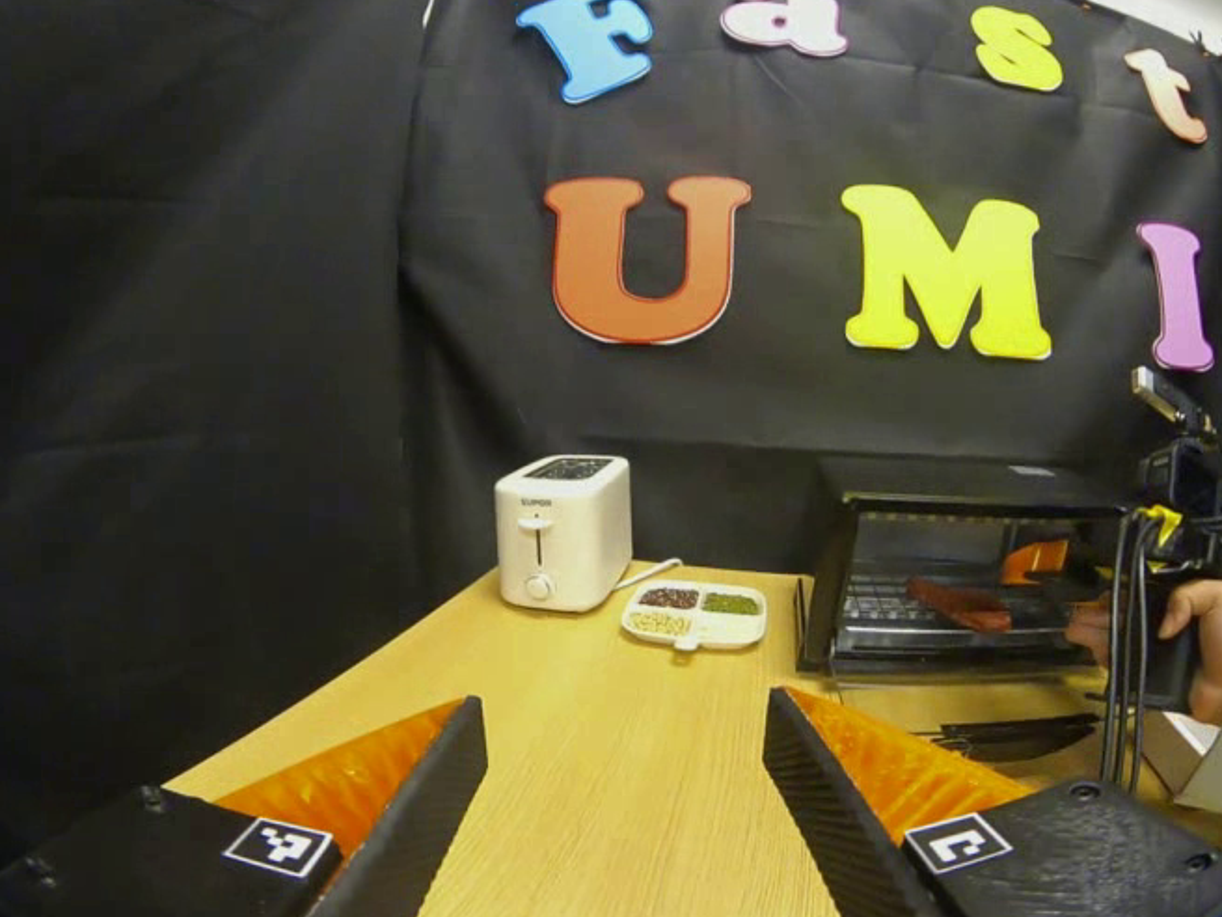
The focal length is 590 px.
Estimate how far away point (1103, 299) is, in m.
0.697
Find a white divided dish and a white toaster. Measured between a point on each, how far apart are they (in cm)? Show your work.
White divided dish: pixel (690, 617), depth ≈ 60.0 cm
White toaster: pixel (567, 491), depth ≈ 60.4 cm
Gap in the image plane ≈ 19.9 cm
Depth gap = 60.4 − 60.0 = 0.4 cm
Straight-line distance = √(gap in the image plane² + depth gap²) = √(19.9² + 0.4²) = 19.9 cm
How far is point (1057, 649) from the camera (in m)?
0.446
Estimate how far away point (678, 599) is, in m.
0.642
